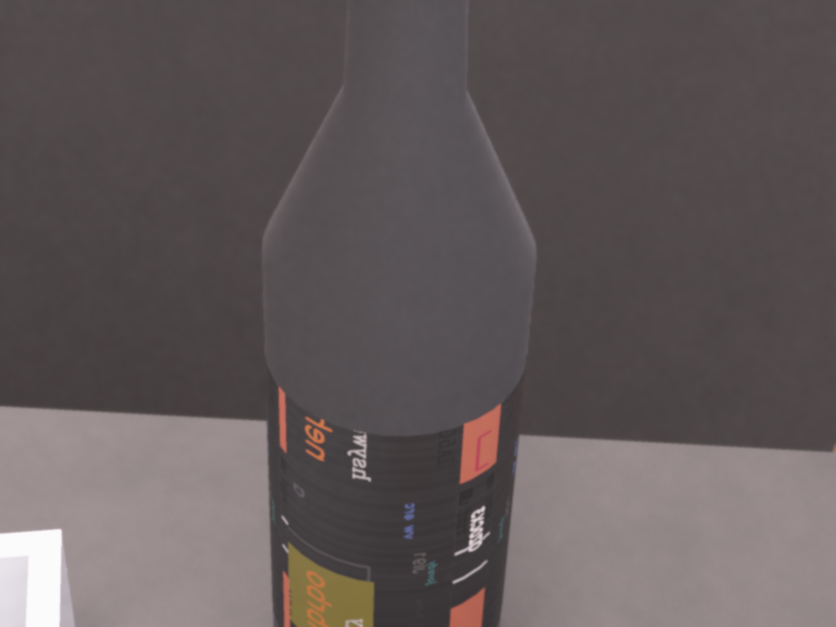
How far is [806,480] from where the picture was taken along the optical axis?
679 millimetres

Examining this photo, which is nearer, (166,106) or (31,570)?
(31,570)

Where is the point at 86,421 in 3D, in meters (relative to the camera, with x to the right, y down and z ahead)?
(-0.131, 0.043, 0.691)

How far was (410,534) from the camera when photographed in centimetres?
50.2

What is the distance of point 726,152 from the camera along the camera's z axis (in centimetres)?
93.4

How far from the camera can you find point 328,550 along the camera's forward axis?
51.3 cm

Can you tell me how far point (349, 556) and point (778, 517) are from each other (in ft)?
0.721

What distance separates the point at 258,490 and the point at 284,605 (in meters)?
0.119

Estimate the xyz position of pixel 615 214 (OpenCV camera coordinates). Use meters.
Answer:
(0.109, -0.055, 0.964)

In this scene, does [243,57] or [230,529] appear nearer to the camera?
[230,529]

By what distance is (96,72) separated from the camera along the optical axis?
3.015 feet

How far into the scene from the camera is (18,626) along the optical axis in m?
0.559

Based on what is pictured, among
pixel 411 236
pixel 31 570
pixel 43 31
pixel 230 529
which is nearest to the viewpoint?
pixel 411 236

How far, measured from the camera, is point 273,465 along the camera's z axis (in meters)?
0.519

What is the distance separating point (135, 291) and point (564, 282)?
0.249 metres

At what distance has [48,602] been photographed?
52.4 centimetres

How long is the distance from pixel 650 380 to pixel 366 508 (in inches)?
22.38

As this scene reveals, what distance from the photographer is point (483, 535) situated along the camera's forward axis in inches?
20.45

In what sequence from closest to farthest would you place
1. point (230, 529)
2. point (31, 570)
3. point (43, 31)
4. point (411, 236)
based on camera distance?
1. point (411, 236)
2. point (31, 570)
3. point (230, 529)
4. point (43, 31)

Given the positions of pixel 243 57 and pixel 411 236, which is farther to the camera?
pixel 243 57

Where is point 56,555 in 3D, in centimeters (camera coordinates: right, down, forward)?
(-11.2, 7.5, 53.8)

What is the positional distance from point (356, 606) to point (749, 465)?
0.221 m
